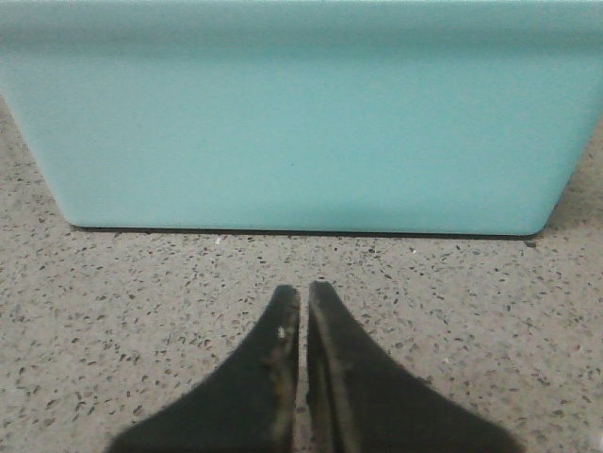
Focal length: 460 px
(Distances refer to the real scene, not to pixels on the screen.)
So how far is the spot at pixel x=98, y=177 from the spot at pixel x=370, y=144?
=> 11.4 centimeters
Give the depth of the spot at pixel x=383, y=377 relative to the camera.
=> 7.3 centimeters
I'd like the distance from the camera to the spot at pixel x=98, y=177.
=> 19.7 centimeters
